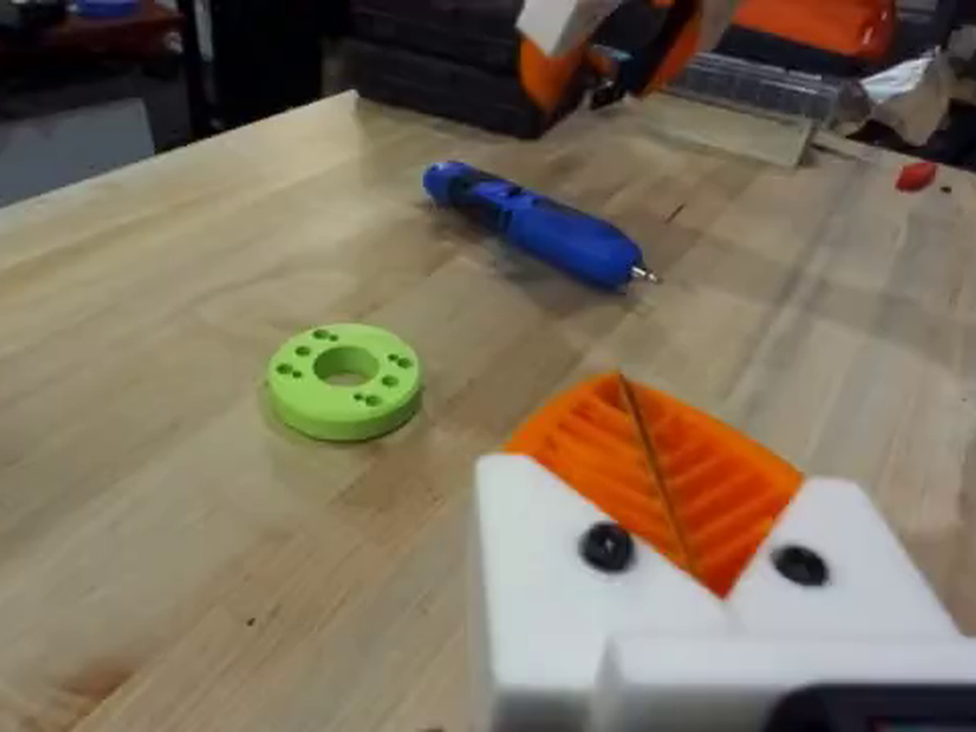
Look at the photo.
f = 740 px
<question>Is the screwdriver's width under 0.68 in?
1) No
2) Yes</question>
<answer>1)</answer>
<question>how long is the screwdriver
1) 14 in
2) 37 in
3) 8 in
4) 22 in</question>
<answer>3)</answer>
<question>Tell me the distance from the viewpoint to the screwdriver.
1) 5 in
2) 13 in
3) 8 in
4) 22 in</question>
<answer>4)</answer>
